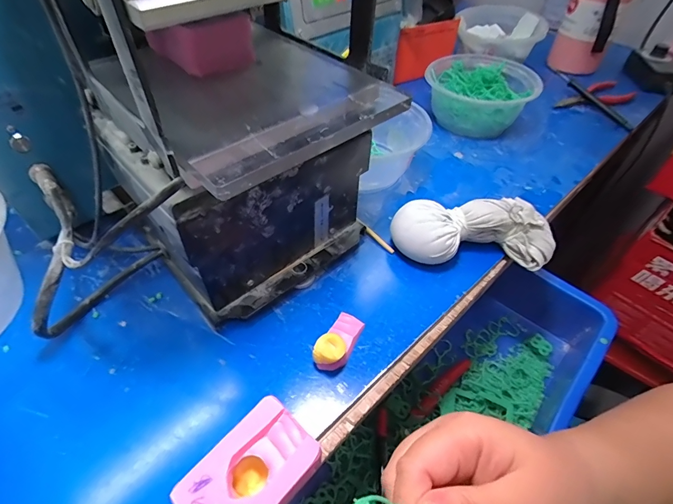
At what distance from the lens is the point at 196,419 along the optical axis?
0.250 meters

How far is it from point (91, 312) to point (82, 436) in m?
0.096

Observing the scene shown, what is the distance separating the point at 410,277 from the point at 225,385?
0.171 meters

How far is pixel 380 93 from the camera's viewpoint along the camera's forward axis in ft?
0.774

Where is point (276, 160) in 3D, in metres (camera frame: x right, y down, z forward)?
(-0.029, -0.044, 0.180)

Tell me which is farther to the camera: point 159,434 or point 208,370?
point 208,370

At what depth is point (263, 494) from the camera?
197 mm

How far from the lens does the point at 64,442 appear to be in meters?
0.237

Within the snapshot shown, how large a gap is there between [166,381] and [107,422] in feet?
0.133

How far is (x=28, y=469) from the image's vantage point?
0.743ft

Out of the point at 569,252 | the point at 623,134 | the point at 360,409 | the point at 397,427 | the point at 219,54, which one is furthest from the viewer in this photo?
the point at 569,252

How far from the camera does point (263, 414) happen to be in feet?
0.715

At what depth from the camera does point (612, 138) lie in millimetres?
484

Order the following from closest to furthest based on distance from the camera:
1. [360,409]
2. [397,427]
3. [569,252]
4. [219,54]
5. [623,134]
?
1. [219,54]
2. [360,409]
3. [397,427]
4. [623,134]
5. [569,252]

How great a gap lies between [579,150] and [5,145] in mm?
573

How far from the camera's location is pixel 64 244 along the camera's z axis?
0.834ft

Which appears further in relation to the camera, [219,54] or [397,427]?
[397,427]

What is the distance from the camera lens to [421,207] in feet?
1.092

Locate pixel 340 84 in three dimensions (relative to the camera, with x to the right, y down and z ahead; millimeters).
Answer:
(2, -106, 240)

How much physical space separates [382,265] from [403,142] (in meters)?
0.166

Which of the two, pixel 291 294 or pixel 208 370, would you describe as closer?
pixel 208 370

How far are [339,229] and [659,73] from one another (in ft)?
1.933

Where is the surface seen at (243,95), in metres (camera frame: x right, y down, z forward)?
(-0.055, -0.093, 0.224)
